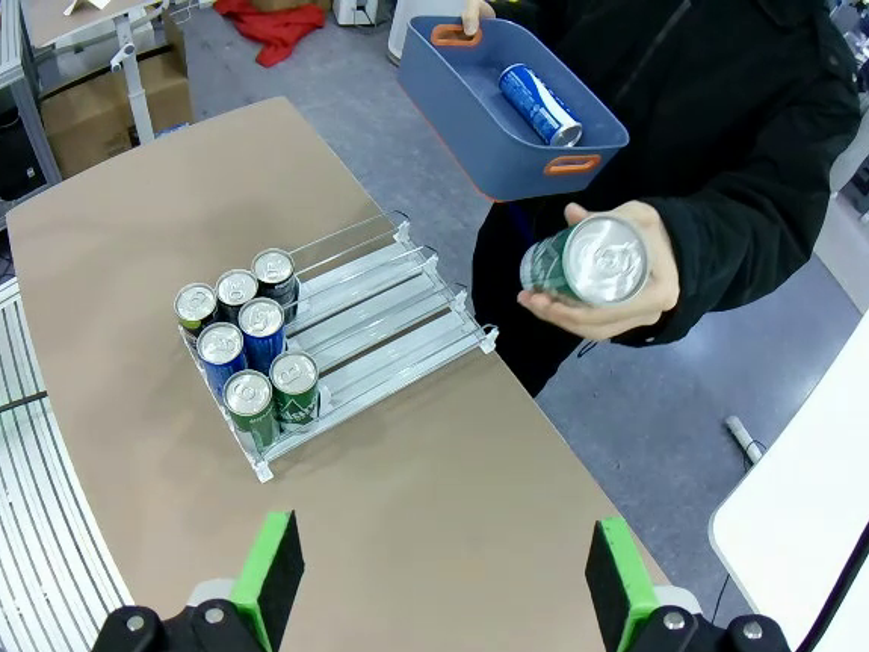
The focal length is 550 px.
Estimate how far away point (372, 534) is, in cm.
64.2
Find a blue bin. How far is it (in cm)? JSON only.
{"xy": [464, 124], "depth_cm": 54.0}
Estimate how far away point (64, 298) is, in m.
0.691
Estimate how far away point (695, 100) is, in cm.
57.4
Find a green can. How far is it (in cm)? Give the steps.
Pixel: (247, 394)
Edge pixels: (229, 414), (273, 407)
Size in the image = √((273 - 229)² + (414 - 407)²) = 45 px
Actual size ≈ 4.6 cm
Distance = focal length × actual size / size in the image = 550 × 4.6 / 45 = 56.2 cm
